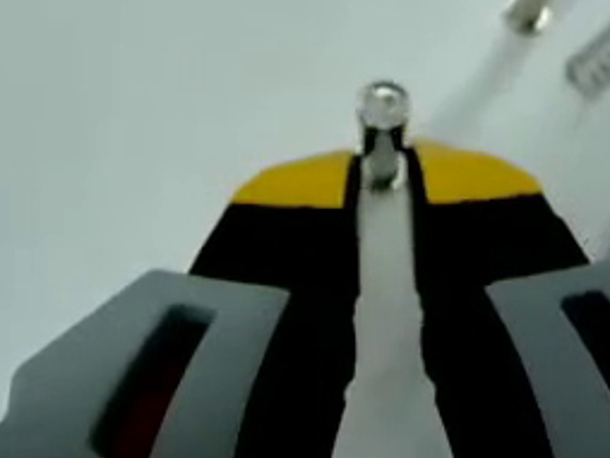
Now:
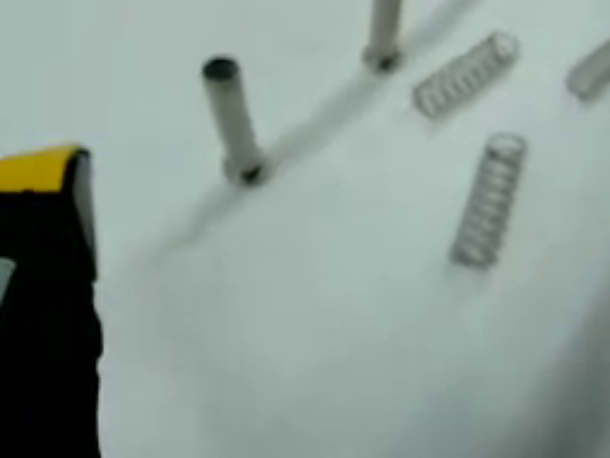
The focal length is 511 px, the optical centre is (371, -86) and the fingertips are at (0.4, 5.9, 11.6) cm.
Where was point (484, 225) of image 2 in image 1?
out of view
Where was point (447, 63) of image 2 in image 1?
[601, 27]
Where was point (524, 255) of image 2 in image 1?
out of view
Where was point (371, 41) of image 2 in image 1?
[517, 1]
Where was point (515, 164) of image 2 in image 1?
out of view
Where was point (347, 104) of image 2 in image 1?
[495, 73]
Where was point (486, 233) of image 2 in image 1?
out of view
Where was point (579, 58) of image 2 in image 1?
out of view
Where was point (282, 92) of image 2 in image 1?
[422, 58]
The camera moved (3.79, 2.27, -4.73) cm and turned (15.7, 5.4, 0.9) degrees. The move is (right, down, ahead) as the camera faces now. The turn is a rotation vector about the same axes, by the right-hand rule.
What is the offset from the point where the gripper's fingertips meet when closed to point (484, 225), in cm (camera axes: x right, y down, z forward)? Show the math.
In image 1: out of view, so can't triangulate
Estimated depth ≈ 15.0 cm
Right of the camera ≈ 3.9 cm
Down from the camera ≈ 10.8 cm
Offset = (right, down, depth) − fingertips = (3.9, 10.8, 15.0) − (0.4, 5.9, 11.6) = (3.5, 4.9, 3.4) cm
Would the fingertips close on that exact spot? no
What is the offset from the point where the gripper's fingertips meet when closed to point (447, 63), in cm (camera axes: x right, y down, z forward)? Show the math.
In image 1: (601, 27)
Lens distortion: too large to triangulate
Estimated depth ≈ 21.2 cm
Right of the camera ≈ 3.3 cm
Down from the camera ≈ 6.5 cm
Offset = (right, down, depth) − fingertips = (3.3, 6.5, 21.2) − (0.4, 5.9, 11.6) = (2.9, 0.6, 9.6) cm
Would the fingertips close on that exact spot? no
